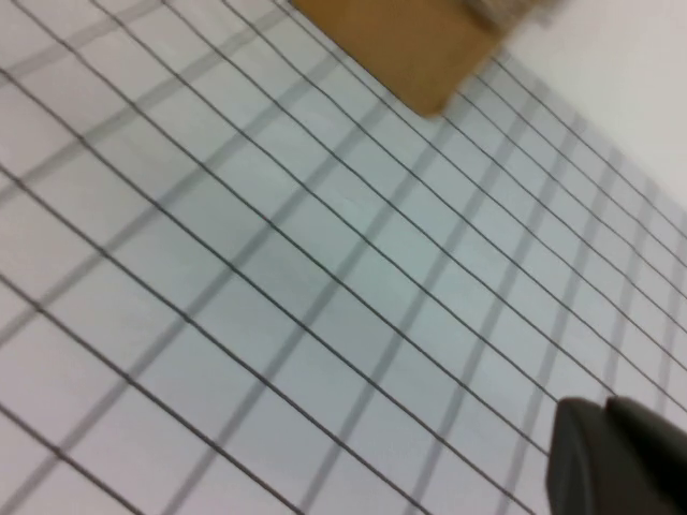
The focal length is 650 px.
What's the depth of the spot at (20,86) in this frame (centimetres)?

~31.8 cm

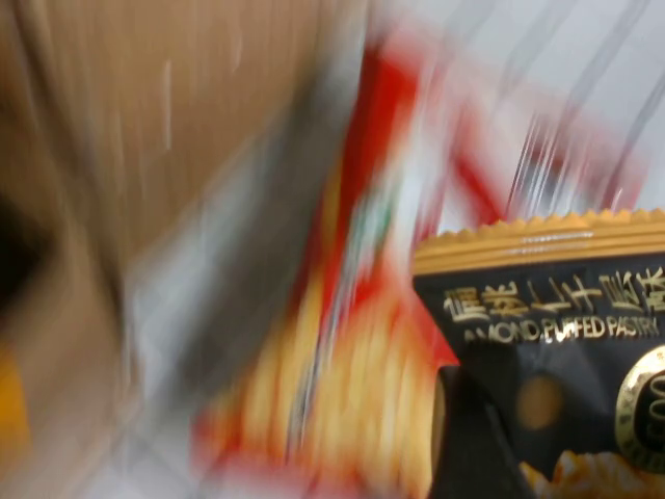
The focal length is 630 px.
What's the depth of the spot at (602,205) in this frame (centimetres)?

~40.0 cm

